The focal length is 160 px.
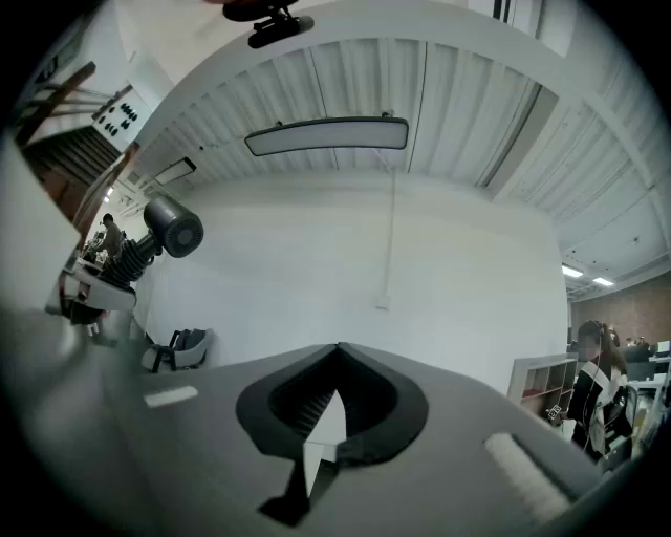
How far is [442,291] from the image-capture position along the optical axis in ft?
3.14

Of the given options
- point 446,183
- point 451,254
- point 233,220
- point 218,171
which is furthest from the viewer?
point 218,171

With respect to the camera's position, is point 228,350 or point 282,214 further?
point 282,214

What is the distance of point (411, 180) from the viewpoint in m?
1.30

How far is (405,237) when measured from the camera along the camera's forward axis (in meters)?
1.13

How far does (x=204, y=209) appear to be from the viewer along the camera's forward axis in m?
1.74

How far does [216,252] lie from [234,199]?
710mm

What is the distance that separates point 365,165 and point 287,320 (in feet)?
5.13

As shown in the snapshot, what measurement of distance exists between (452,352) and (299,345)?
3.382 feet

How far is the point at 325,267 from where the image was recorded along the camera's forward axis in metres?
1.15

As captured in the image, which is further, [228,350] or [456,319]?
[228,350]

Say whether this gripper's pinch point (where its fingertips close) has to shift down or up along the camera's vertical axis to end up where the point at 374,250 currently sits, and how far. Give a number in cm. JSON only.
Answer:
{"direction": "up", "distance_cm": 15.8}

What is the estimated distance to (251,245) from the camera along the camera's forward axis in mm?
1349

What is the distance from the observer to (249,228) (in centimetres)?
143.1

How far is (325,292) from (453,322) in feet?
2.97

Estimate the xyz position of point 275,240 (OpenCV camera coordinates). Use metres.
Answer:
(-0.554, -0.208, 1.318)

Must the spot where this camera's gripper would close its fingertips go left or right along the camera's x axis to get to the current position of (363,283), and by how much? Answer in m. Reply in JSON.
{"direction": "right", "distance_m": 0.180}

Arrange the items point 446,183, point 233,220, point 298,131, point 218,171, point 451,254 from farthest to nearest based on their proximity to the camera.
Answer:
1. point 218,171
2. point 233,220
3. point 446,183
4. point 451,254
5. point 298,131

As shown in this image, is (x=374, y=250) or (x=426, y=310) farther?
(x=374, y=250)

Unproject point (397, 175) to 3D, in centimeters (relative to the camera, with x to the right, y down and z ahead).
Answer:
(57.6, -85.6, 134.6)

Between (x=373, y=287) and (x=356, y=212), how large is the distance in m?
0.64

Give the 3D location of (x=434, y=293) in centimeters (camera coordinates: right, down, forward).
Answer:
(65.6, 19.7, 96.3)

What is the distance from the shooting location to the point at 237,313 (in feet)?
3.77

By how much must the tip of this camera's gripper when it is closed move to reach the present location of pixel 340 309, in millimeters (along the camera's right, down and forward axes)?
(21, 256, 928)

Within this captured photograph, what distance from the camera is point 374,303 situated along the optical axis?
39.85 inches

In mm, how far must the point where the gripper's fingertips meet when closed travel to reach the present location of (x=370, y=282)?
986

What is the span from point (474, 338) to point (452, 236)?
0.77 meters
